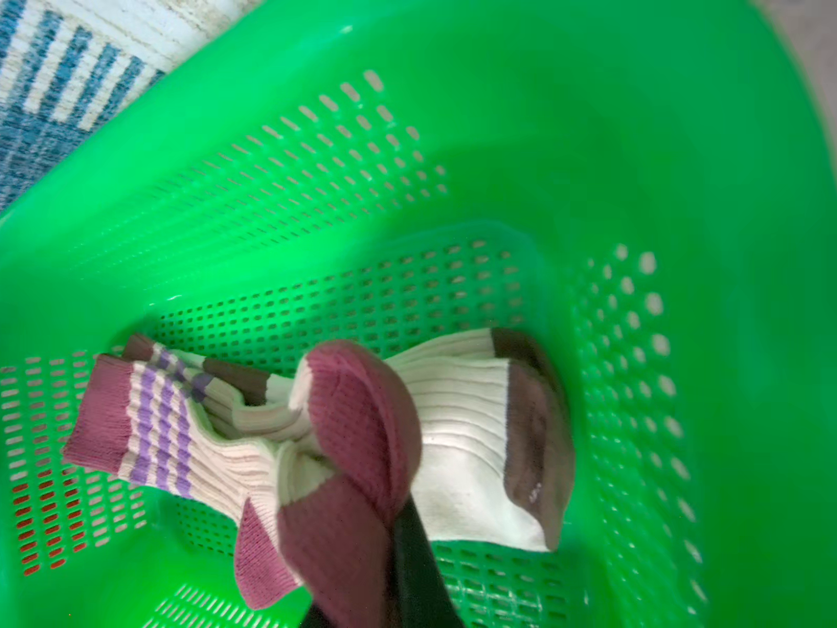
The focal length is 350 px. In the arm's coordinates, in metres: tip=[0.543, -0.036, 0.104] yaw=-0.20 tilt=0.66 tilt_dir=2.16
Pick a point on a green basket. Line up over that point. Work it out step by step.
Green basket: at (391, 175)
Where the gripper would land: (445, 446)
Gap right in the picture ~ -0.020 m
Gap up in the picture ~ 0.101 m
Picture right, in the arm's axes = (cos(yaw), sin(yaw)) = (cos(-0.20), sin(-0.20)) = (0.980, -0.199)
Picture up, in the arm's axes = (-sin(yaw), cos(yaw)) = (0.199, 0.980)
Move = gap right * picture right + gap up * picture up = -0.020 * (0.980, -0.199) + 0.101 * (0.199, 0.980) = (0.000, 0.103) m
New position = tip + move = (0.543, -0.036) + (0.000, 0.103) = (0.543, 0.067) m
Distance to move = sqrt(0.000**2 + 0.103**2) = 0.103 m
Lined up before moving (within 0.02 m)? 0.103 >= 0.02, so no
